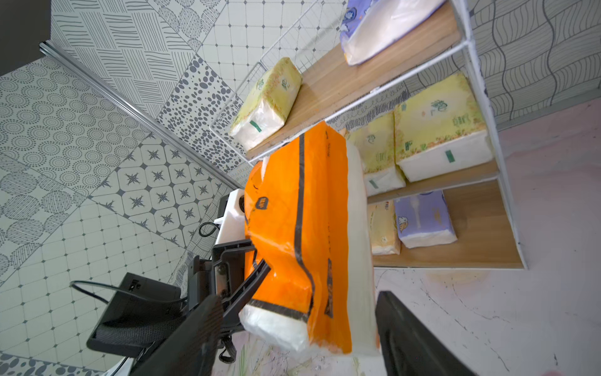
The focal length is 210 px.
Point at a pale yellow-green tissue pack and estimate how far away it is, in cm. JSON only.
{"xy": [264, 111], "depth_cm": 27.7}
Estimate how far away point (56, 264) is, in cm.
56.7
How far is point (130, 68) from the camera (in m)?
0.677
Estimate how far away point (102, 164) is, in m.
0.694
